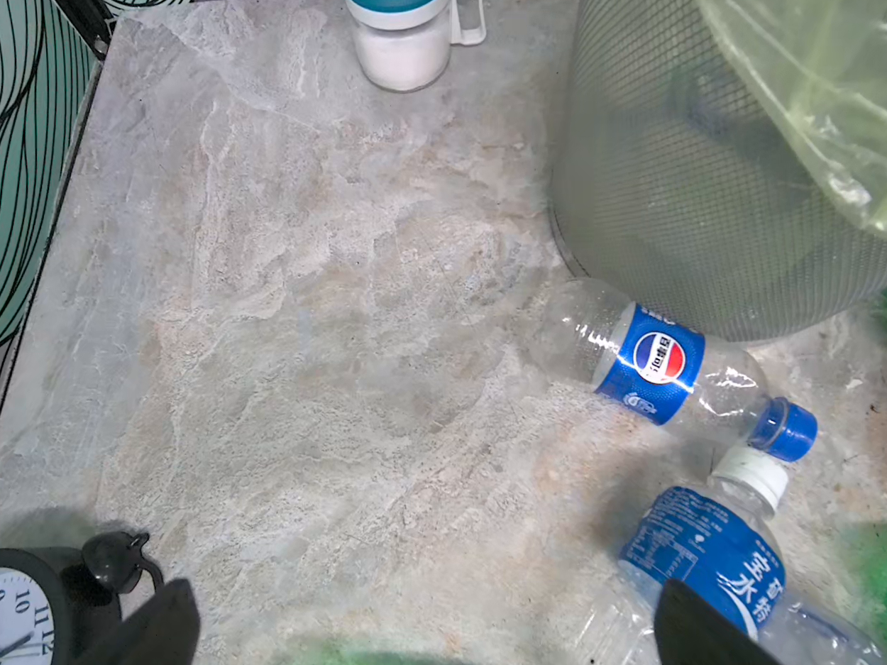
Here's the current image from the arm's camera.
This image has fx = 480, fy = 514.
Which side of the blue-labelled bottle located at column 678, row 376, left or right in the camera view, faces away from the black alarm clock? right
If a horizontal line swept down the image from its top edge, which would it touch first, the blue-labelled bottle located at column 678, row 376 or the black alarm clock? the blue-labelled bottle
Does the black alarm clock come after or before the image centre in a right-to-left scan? after
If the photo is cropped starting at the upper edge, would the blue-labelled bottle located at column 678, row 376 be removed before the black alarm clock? yes
